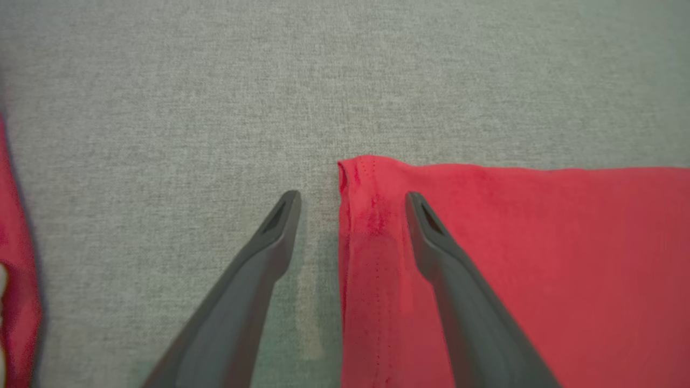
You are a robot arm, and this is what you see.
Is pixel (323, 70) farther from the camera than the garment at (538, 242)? Yep
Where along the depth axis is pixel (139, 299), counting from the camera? About 10cm from the camera.
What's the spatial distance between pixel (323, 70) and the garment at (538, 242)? It comes to 13cm.
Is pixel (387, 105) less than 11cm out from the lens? Nope
